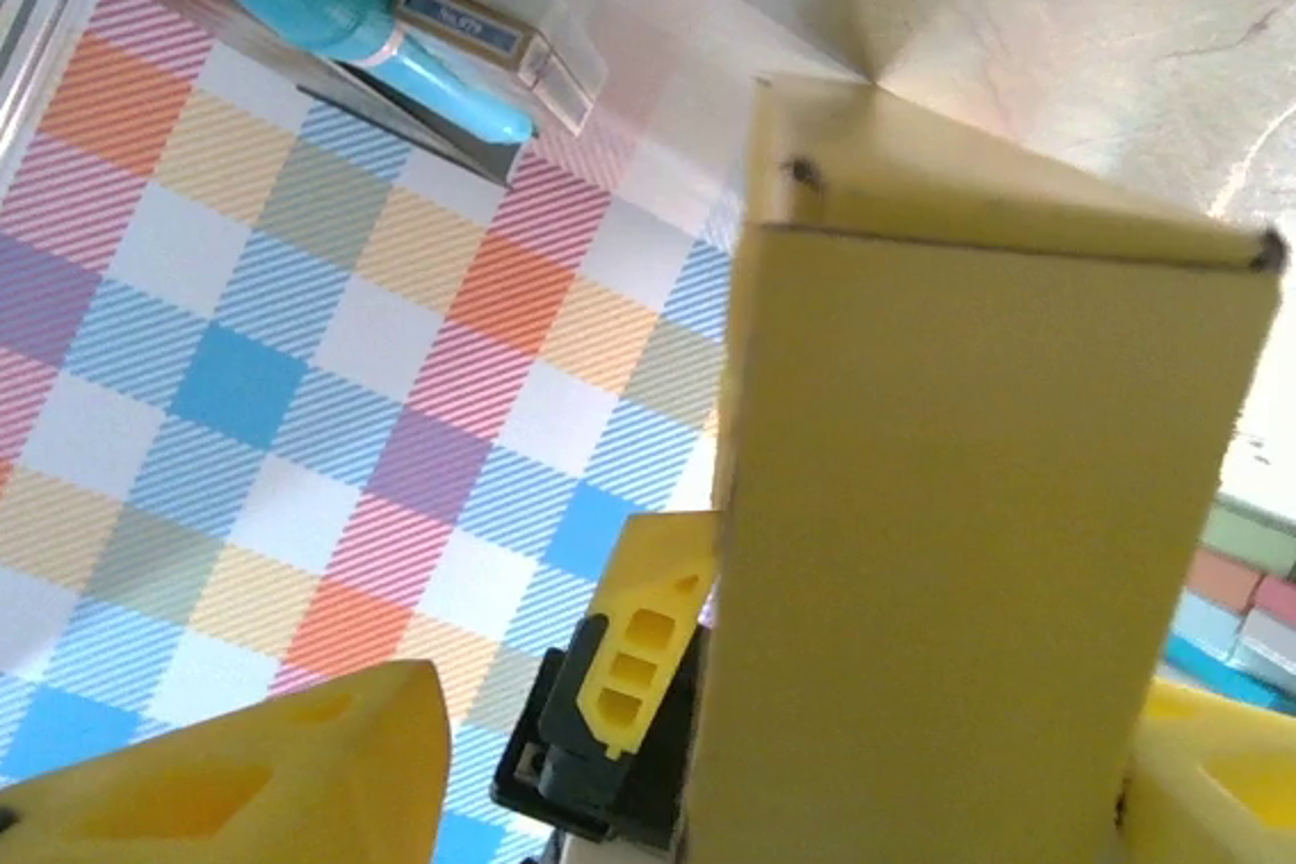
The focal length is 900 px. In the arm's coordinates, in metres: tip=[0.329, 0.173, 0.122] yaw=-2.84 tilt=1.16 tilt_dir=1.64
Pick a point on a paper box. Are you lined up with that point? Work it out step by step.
Paper box: at (970, 548)
Where the gripper would land if lowered straight down: above the picture
Offset right in the picture: about 0.002 m
Offset up in the picture: about 0.034 m (measured parallel to the ground, though from here the point appears below the landing spot)
Picture right, in the arm's axes = (cos(yaw), sin(yaw)) = (cos(-2.84), sin(-2.84)) = (-0.955, -0.297)
Picture up, in the arm's axes = (-sin(yaw), cos(yaw)) = (0.297, -0.955)
Move = offset right * picture right + offset up * picture up = 0.002 * (-0.955, -0.297) + 0.034 * (0.297, -0.955) = (0.008, -0.033) m
Target = tip + move = (0.329, 0.173) + (0.008, -0.033) = (0.337, 0.140) m
Distance to move = sqrt(0.008^2 + (-0.033)^2) = 0.034 m
Lined up (within 0.02 m)? 0.034 >= 0.02, so no
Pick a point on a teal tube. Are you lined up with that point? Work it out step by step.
Teal tube: at (343, 1)
Where the gripper would land if lowered straight down: above the picture
Offset right in the picture: about -0.205 m
Offset up in the picture: about -0.233 m
Picture right, in the arm's axes = (cos(yaw), sin(yaw)) = (cos(-2.84), sin(-2.84)) = (-0.955, -0.297)
Picture up, in the arm's axes = (-sin(yaw), cos(yaw)) = (0.297, -0.955)
Move = offset right * picture right + offset up * picture up = -0.205 * (-0.955, -0.297) + (-0.233) * (0.297, -0.955) = (0.127, 0.283) m
Target = tip + move = (0.329, 0.173) + (0.127, 0.283) = (0.456, 0.456) m
Distance to move = sqrt(0.127^2 + 0.283^2) = 0.310 m
Lined up (within 0.02 m)? 0.310 >= 0.02, so no
